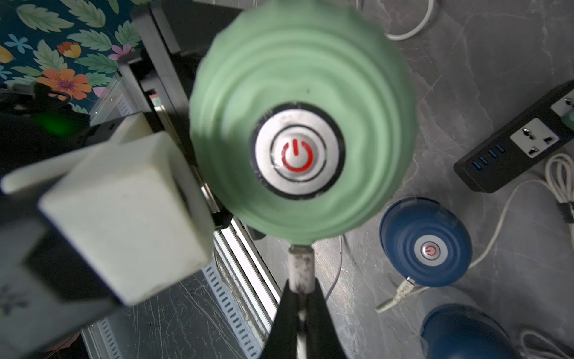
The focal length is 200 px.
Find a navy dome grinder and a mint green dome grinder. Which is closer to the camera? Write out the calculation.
Navy dome grinder: pixel (425, 238), depth ≈ 20.7 cm
Mint green dome grinder: pixel (303, 117), depth ≈ 5.9 cm
Compare the depths: 5.9 < 20.7
Answer: mint green dome grinder
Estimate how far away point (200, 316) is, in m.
0.432
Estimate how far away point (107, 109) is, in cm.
55.5
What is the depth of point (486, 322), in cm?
21.6
